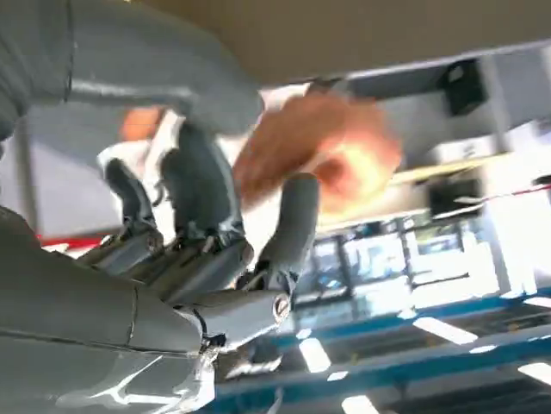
The z-distance from the camera to the spot at (345, 36) is 10.8 in.
Judging by eye, the spot at (150, 147) is 34.0 in from the camera.
Relative to the camera, the spot at (159, 131) sits at a depth of 34.0 in.
